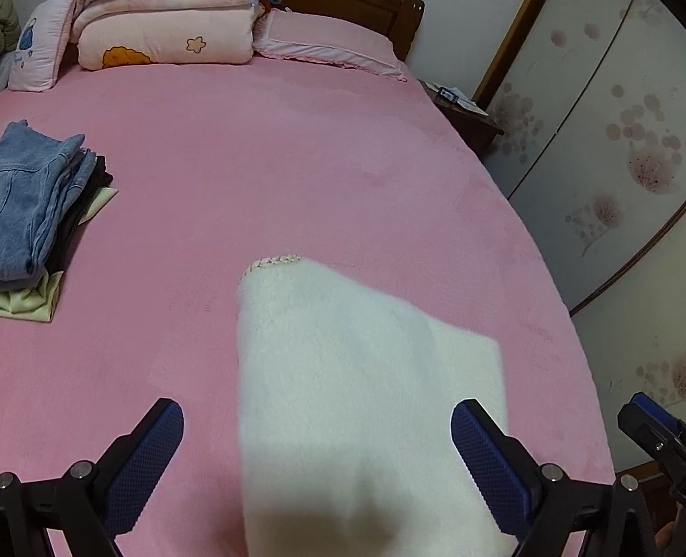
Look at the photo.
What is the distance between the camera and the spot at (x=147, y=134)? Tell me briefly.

The spot at (x=147, y=134) has a depth from the camera of 515 mm.

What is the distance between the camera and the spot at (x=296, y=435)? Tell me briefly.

The spot at (x=296, y=435) has a depth from the camera of 231 mm.

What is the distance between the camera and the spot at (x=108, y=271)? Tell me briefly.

The spot at (x=108, y=271) has a depth from the camera of 321 mm.

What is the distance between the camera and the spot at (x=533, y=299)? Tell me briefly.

The spot at (x=533, y=299) has a depth from the camera of 553 mm.

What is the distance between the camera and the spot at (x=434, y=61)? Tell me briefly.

The spot at (x=434, y=61) has a depth from the camera of 1478 mm.

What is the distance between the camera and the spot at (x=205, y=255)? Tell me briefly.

The spot at (x=205, y=255) has a depth from the camera of 382 mm.

